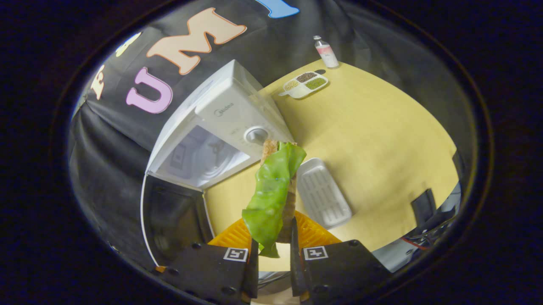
> Where along the depth axis is the point at x=299, y=114, counting from the camera? Answer in a sentence.
The camera is 37.9cm from the point at x=299, y=114.
> Camera-to-point at x=256, y=209 range? Tell me briefly.
Around 9.2cm.
> For this image, determine the depth of the point at x=314, y=99. Tell me briefly.
About 37.0cm from the camera.
> How far is it from the point at x=386, y=137 over to the point at x=294, y=109? Answer in a sentence.
The distance is about 28.2cm.
